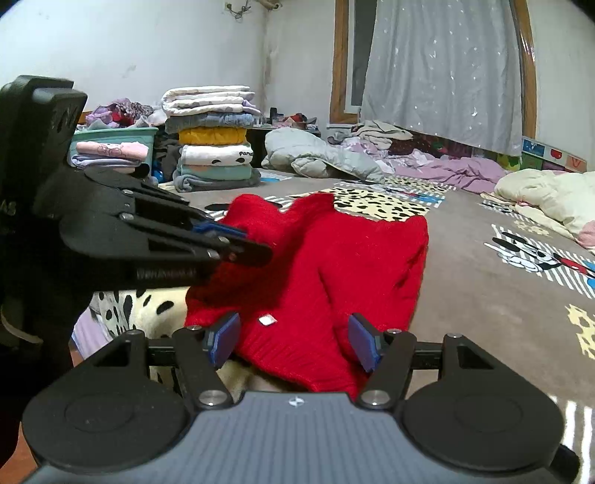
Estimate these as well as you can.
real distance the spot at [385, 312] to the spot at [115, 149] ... 65.8 cm
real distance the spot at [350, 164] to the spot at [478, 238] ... 63.8 cm
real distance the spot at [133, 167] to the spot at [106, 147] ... 9.1 cm
